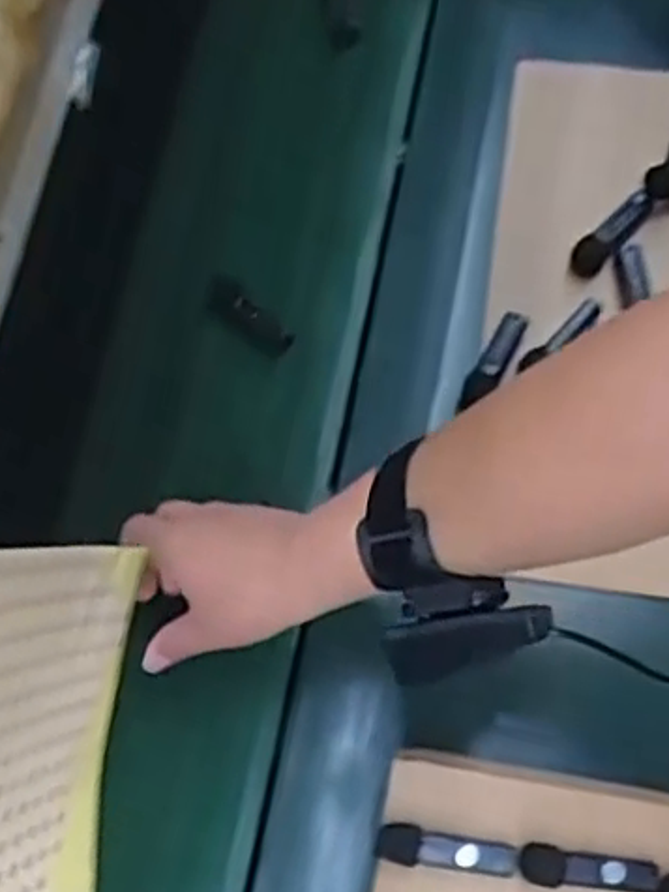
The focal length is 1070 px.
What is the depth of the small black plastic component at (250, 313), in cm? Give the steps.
Edge pixels: (210, 285), (284, 355)
Actual size ≈ 6.4 cm
Size in pixels = sqrt((284 - 210)^2 + (355 - 285)^2) = 102 px
Distance = focal length * actual size / size in pixels = 1070 * 6.4 / 102 = 67.1 cm
